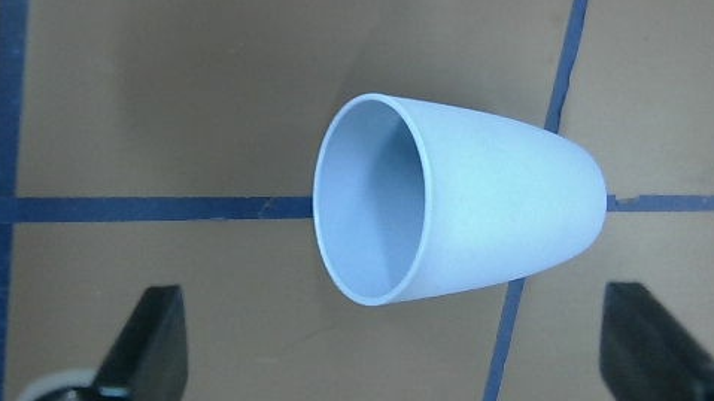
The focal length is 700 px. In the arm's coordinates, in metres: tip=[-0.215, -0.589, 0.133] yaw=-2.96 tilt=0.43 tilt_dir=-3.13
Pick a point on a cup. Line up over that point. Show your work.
Cup: at (440, 199)
Going straight down, the gripper lands at: (240, 151)
Offset right in the picture ≈ 0.046 m
Offset up in the picture ≈ -0.001 m
Picture right, in the arm's axes = (cos(yaw), sin(yaw)) = (cos(-2.96), sin(-2.96)) = (-0.984, -0.181)
Picture up, in the arm's axes = (-sin(yaw), cos(yaw)) = (0.181, -0.984)
Move = offset right × picture right + offset up × picture up = 0.046 × (-0.984, -0.181) + (-0.001) × (0.181, -0.984) = (-0.045, -0.007) m
Target = tip + move = (-0.215, -0.589) + (-0.045, -0.007) = (-0.260, -0.596) m
Length of the move = √((-0.045)² + (-0.007)²) = 0.046 m
Lined up before the move (within 0.02 m)? 0.046 ≥ 0.02, so no
